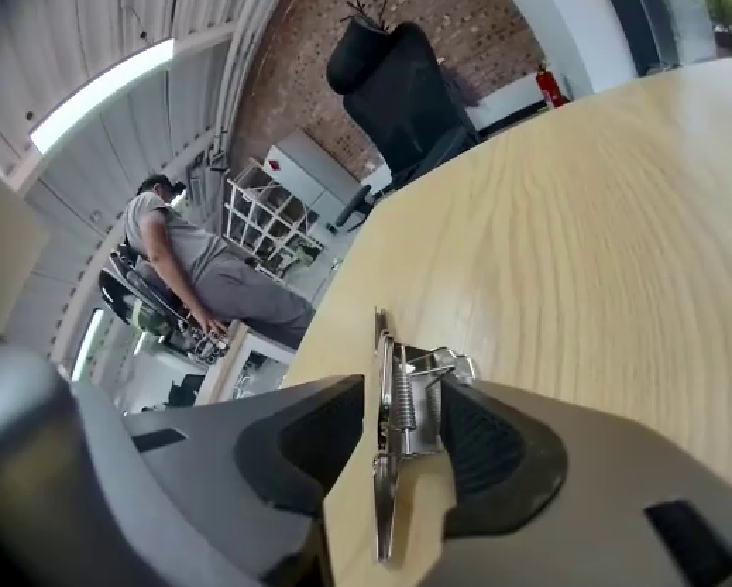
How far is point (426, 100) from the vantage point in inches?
20.95

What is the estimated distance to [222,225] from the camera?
14.336 ft

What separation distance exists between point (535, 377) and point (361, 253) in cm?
28.7

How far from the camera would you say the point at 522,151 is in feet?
0.494

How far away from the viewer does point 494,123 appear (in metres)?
1.462

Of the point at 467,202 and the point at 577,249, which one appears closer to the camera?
the point at 577,249

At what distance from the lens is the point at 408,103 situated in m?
0.582

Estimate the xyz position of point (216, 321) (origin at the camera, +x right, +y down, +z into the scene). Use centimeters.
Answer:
(-69.4, 13.6, 91.6)

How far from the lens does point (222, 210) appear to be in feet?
13.841

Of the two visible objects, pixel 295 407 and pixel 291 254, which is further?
pixel 291 254

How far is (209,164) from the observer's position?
3010 millimetres

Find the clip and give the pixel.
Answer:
(394, 433)

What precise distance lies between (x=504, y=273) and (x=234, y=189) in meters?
4.177

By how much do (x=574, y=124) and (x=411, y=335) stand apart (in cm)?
25.2

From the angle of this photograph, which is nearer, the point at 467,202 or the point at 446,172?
the point at 467,202

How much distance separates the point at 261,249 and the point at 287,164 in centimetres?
276.3

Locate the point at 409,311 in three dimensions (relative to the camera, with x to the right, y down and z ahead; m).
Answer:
(0.036, 0.015, 0.173)

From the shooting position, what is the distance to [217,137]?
8.317 feet
